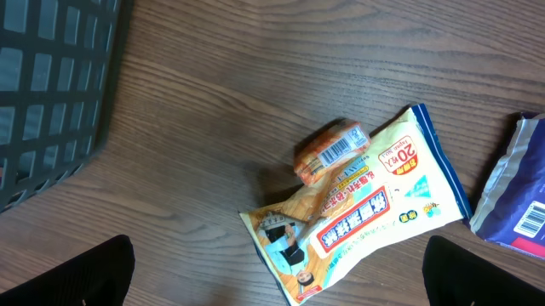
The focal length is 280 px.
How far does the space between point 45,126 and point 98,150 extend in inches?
4.58

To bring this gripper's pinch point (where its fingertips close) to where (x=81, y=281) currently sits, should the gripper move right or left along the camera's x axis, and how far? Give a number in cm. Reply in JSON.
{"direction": "left", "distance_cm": 5.0}

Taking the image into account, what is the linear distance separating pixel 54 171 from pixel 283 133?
0.703 ft

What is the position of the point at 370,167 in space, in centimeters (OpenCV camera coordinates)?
(9.4, 1.4, 27.0)

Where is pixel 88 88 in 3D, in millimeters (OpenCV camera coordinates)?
(-165, -58, 244)

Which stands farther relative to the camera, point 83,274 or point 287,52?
point 287,52

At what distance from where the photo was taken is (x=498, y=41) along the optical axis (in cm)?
27.4

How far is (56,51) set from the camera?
0.194m

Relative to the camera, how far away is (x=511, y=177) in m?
0.264

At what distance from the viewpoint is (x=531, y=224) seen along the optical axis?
251 mm

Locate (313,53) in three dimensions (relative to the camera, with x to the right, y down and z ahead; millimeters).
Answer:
(42, -105, 288)

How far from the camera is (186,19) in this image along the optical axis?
11.43 inches

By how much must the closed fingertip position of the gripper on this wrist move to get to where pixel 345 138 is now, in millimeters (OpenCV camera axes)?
(65, -47, 154)

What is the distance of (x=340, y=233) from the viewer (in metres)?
0.283

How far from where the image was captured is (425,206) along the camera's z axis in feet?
0.968

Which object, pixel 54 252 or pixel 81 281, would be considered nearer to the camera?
pixel 81 281

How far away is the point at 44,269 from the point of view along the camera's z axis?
0.363 meters

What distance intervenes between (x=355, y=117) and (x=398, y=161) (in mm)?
64

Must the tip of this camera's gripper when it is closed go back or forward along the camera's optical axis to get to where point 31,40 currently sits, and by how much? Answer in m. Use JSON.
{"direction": "forward", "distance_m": 0.076}

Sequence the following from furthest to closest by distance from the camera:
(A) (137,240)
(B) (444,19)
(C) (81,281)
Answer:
(A) (137,240)
(B) (444,19)
(C) (81,281)

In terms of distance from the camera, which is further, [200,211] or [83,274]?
[200,211]

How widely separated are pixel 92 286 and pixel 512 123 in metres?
0.375

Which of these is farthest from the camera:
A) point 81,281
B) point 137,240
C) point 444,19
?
point 137,240

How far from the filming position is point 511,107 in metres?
0.285

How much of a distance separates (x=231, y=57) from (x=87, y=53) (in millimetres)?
130

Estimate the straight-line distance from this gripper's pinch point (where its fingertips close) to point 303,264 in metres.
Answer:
0.199

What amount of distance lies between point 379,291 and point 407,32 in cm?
29.6
